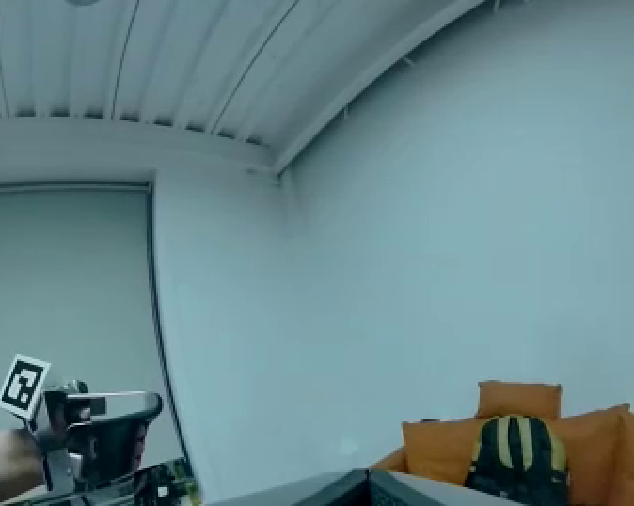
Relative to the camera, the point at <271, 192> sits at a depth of 7.7 feet.
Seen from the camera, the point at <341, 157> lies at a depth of 6.4 feet.
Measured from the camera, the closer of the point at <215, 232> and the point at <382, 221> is the point at <382, 221>.
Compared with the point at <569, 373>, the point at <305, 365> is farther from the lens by 3.8 feet.
